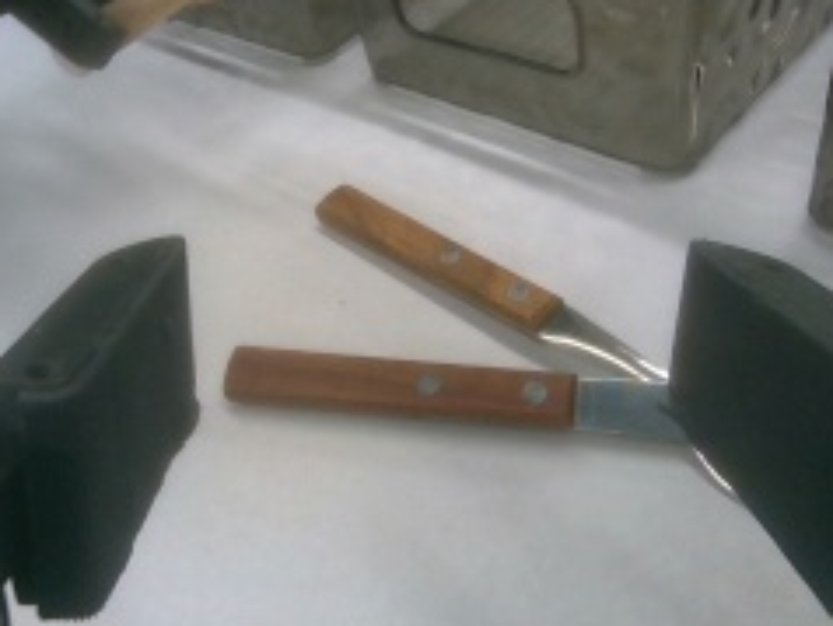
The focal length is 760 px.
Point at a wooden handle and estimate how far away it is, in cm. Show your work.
Pixel: (285, 379)
Edge pixels: (229, 373), (571, 402)
Apparent size = √((571 - 229)² + (402 - 373)²) = 343 px
Real size ≈ 9.5 cm
Distance = focal length · real size / apparent size = 760 · 9.5 / 343 = 21.0 cm
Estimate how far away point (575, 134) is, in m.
0.264
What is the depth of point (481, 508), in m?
0.182
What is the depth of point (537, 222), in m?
0.249
